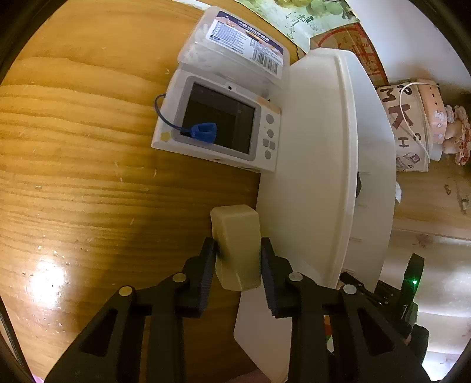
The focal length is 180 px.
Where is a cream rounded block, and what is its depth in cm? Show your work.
Pixel: (237, 242)
Endpoints: (218, 250), (260, 246)
Size in the image = √((260 − 218)² + (250 − 246)²) = 42 px
Physical size ≈ 2.7 cm
Distance from the camera = focal length × physical size / size in the image = 180 × 2.7 / 42 = 11.6 cm
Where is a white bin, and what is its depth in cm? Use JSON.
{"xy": [321, 165], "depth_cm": 9.9}
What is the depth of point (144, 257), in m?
0.11
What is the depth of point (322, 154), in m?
0.10
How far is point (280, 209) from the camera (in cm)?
12.4
